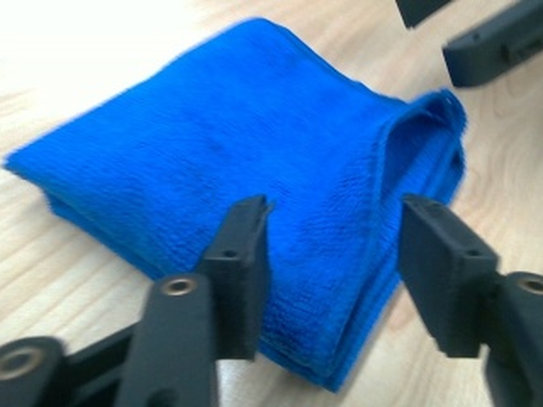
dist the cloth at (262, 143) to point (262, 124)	0.011 m
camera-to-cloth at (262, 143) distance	0.165 m
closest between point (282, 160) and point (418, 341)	point (418, 341)
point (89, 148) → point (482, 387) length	0.166 m
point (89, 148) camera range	0.141 m
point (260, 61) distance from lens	0.189 m
